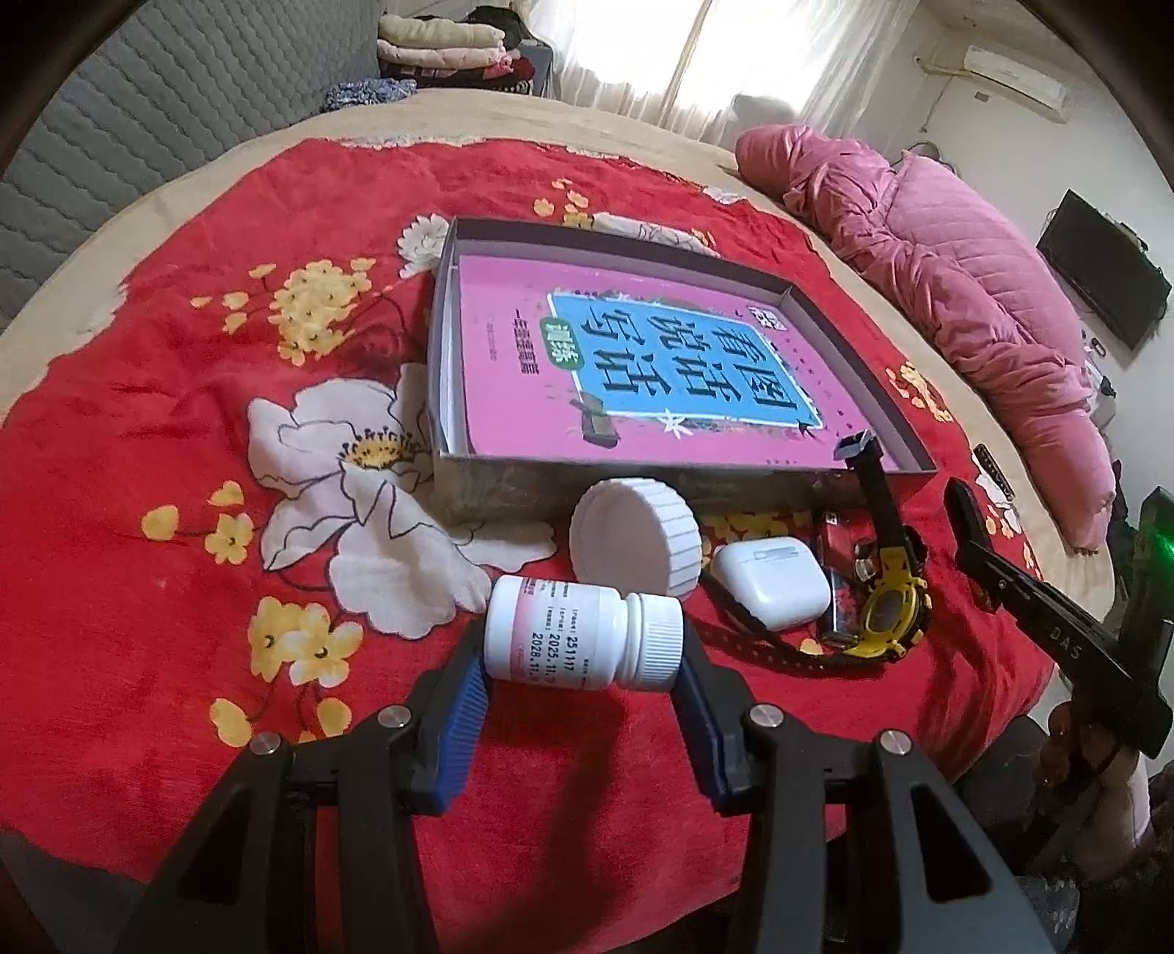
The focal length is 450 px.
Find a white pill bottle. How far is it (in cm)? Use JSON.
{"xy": [548, 634], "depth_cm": 10.0}
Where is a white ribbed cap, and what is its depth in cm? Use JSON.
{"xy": [633, 531], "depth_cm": 13.9}
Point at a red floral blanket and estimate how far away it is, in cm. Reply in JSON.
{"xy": [226, 555], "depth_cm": 13.0}
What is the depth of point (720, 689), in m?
0.09
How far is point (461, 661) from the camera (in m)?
0.10
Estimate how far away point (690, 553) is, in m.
0.13
